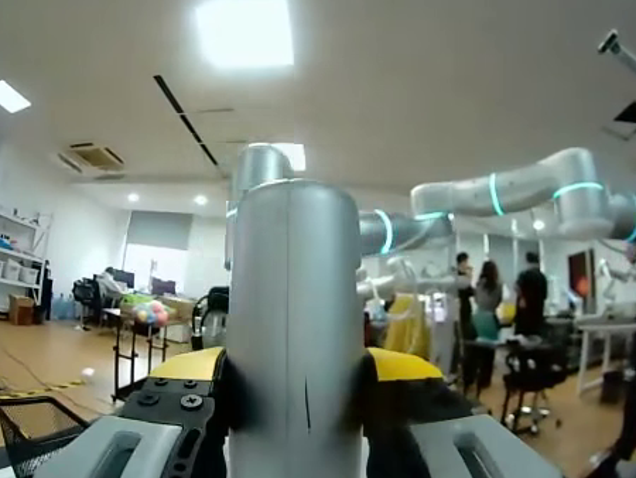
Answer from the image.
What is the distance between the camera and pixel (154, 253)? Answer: 510.5cm.
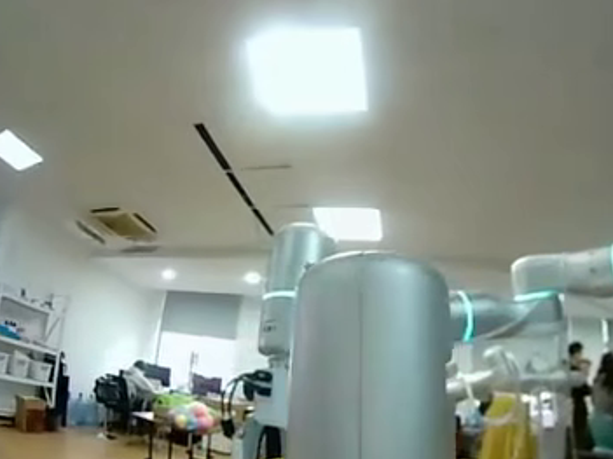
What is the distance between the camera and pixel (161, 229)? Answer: 416.6cm.
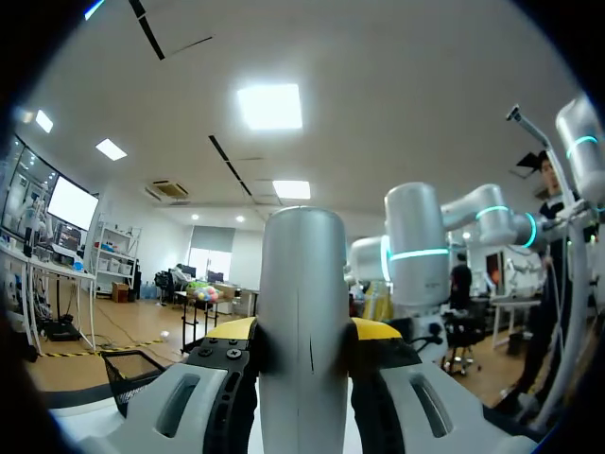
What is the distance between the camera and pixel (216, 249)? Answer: 532.2cm.
